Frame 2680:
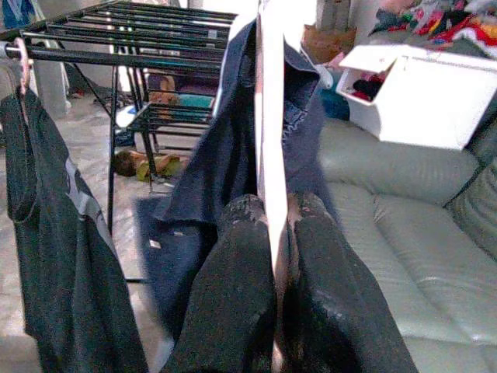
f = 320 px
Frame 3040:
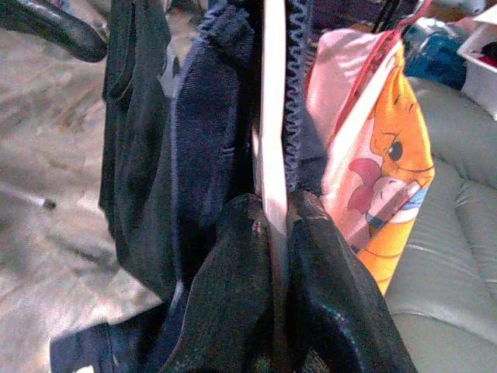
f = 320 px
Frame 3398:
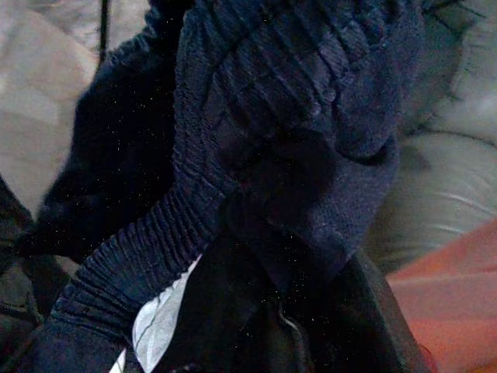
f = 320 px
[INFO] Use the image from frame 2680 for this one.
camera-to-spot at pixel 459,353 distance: 51.8 cm
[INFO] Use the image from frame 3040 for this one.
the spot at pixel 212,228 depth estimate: 10.9 cm
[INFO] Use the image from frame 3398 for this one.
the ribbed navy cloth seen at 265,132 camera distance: 6.7 cm
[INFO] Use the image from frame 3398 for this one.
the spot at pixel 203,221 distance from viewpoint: 9.7 cm
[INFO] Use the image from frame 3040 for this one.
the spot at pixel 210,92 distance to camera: 9.2 cm
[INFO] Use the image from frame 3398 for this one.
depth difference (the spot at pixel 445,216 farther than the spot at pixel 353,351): 41.7 cm
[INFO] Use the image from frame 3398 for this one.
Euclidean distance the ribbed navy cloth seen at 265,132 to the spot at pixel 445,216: 50.5 cm
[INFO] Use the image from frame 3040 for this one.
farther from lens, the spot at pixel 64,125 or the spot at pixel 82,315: the spot at pixel 64,125
